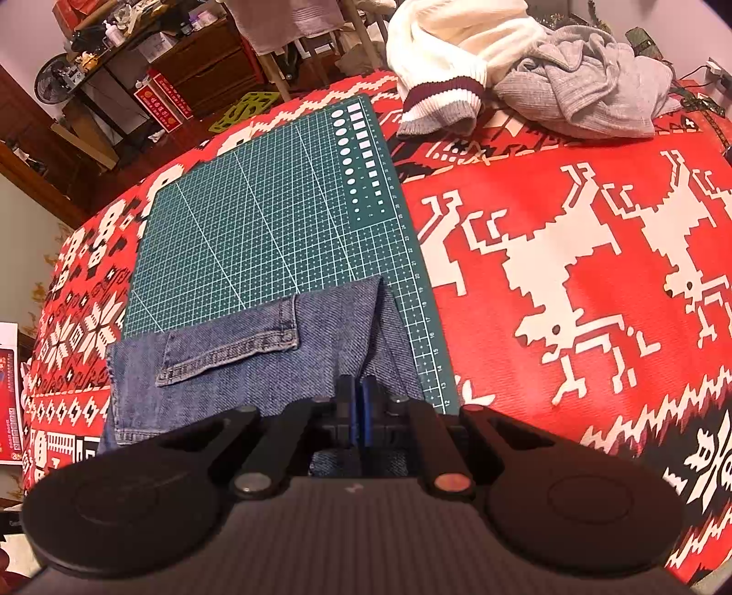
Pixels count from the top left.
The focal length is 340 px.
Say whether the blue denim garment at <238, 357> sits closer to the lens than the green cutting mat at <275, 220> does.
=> Yes
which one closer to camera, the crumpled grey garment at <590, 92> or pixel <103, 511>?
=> Pixel <103, 511>
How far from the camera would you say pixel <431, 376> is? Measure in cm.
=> About 18.4 centimeters
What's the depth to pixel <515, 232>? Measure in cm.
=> About 20.3 centimeters
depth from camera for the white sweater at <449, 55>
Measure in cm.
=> About 21.5 centimeters
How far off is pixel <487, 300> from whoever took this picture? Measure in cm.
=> About 19.2 centimeters
